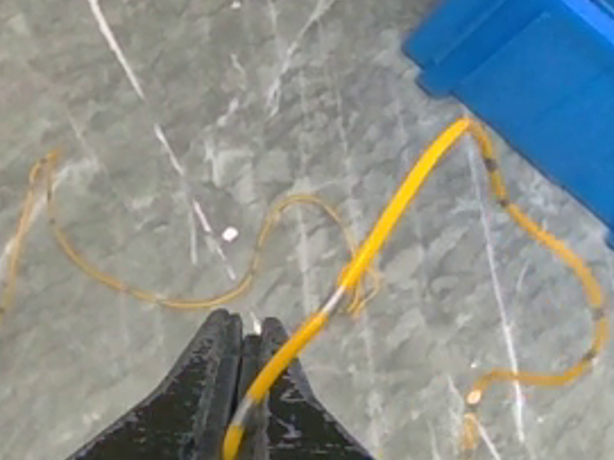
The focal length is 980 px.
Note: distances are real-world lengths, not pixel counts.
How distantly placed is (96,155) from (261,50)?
10.4 centimetres

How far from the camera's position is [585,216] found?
538 mm

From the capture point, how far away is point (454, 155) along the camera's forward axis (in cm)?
51.7

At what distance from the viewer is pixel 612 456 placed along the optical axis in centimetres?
49.8

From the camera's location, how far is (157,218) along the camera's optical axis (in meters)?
0.443

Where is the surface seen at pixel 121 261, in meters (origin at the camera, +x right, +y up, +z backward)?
(-0.082, -0.014, -0.429)

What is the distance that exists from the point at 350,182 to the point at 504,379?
12.4 cm

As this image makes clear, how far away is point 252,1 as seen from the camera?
19.60 inches

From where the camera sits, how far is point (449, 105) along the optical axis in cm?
52.5

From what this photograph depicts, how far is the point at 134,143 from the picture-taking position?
0.449 m

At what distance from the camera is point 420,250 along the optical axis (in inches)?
19.33

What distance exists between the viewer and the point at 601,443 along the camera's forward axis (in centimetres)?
49.7

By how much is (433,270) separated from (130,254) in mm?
153

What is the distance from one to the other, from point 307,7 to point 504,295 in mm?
180

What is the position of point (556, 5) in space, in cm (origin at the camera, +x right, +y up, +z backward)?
(10.9, 9.8, -42.8)

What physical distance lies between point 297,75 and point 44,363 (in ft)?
0.630

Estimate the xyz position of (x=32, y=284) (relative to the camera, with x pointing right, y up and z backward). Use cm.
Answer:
(-11.6, -2.3, -41.2)
